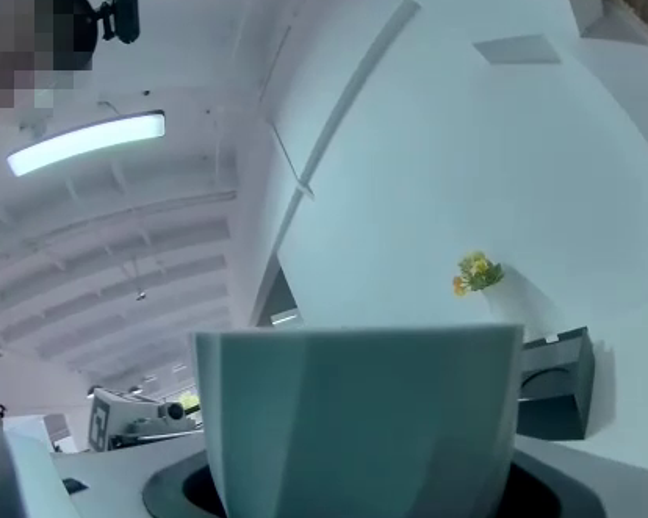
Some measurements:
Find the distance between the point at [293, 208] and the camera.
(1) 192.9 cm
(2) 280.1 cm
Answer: (1) 192.9 cm
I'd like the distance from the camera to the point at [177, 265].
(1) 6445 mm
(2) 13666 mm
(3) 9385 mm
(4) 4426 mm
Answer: (4) 4426 mm
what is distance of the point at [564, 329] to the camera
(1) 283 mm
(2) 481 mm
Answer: (2) 481 mm
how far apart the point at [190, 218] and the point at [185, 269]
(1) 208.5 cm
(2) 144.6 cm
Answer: (2) 144.6 cm
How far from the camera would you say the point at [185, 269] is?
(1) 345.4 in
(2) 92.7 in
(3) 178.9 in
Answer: (3) 178.9 in
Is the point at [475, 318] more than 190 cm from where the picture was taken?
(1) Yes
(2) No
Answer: (2) No
